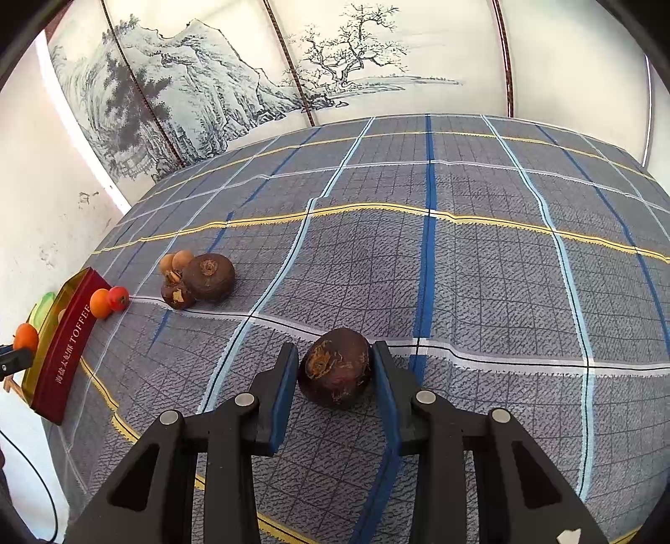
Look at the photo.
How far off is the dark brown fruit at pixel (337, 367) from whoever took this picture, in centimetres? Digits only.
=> 10.3
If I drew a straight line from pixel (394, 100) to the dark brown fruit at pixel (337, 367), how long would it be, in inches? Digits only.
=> 23.7
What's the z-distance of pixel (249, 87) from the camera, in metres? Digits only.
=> 0.507
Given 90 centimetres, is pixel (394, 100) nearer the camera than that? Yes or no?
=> yes
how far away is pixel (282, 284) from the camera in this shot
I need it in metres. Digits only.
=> 0.179
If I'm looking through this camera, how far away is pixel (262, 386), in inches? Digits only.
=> 3.3
